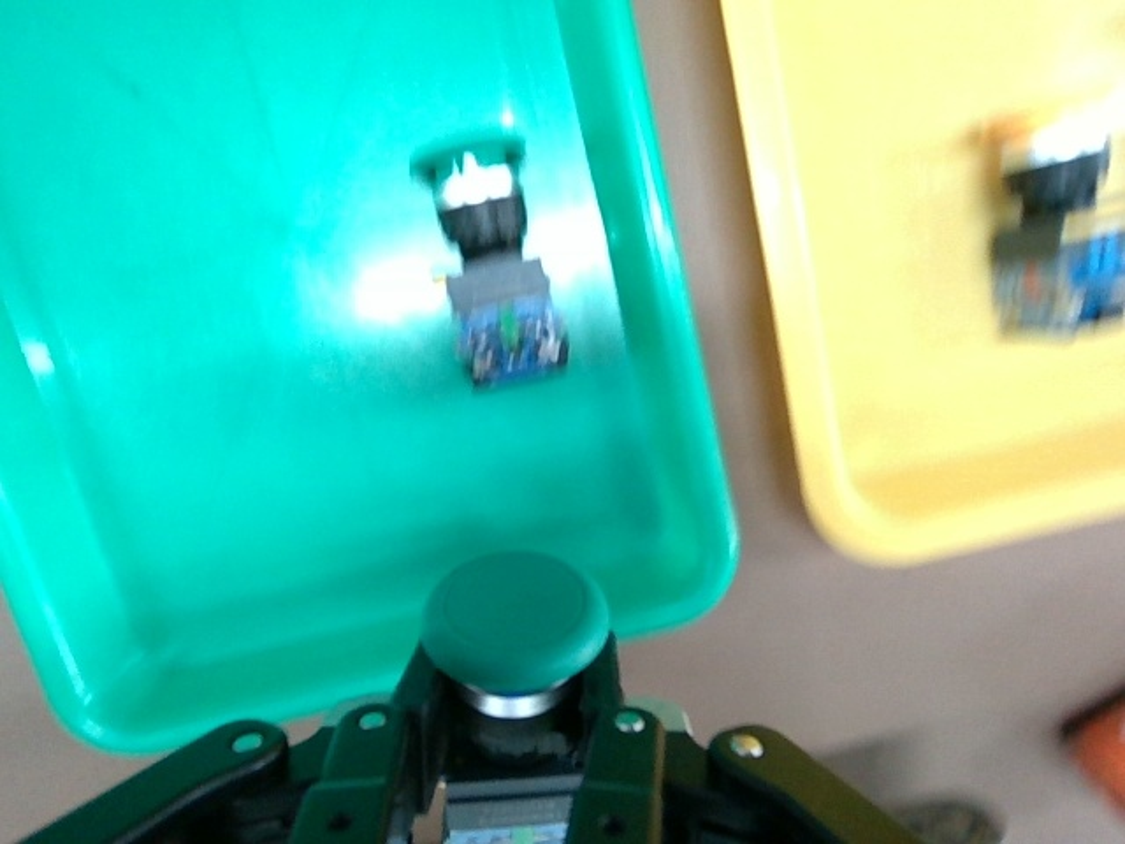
the green button at 517,623 width across ... 3.7 cm
the green button at 517,623 depth estimate ... 13.7 cm
